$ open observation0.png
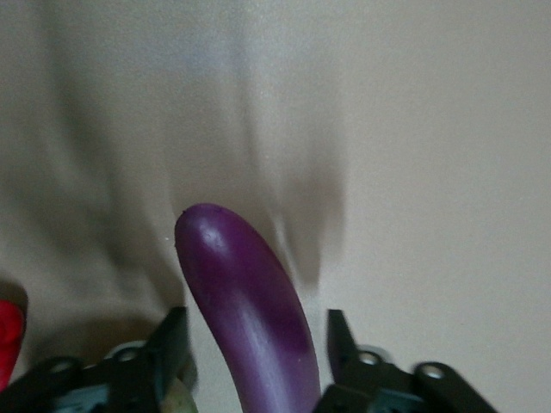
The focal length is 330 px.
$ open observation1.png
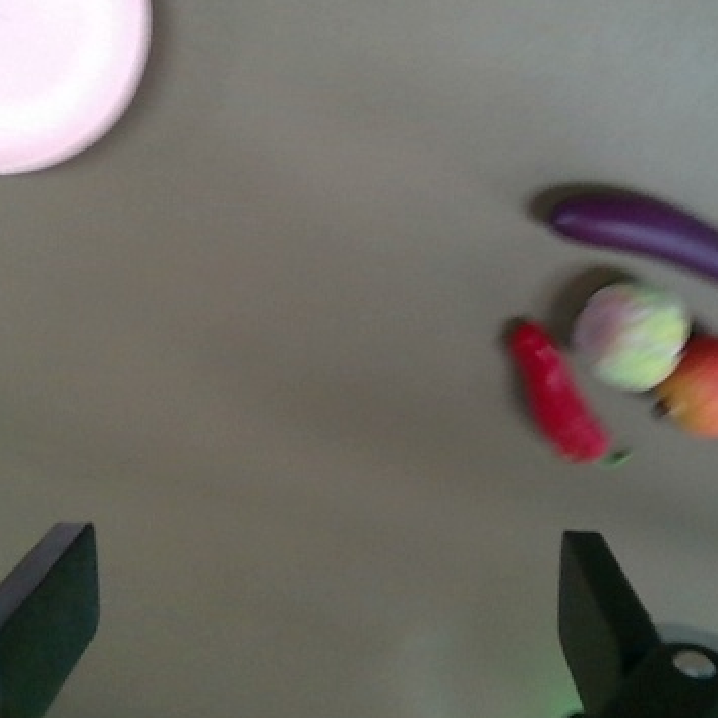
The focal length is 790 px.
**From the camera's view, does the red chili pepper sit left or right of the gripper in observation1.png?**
right

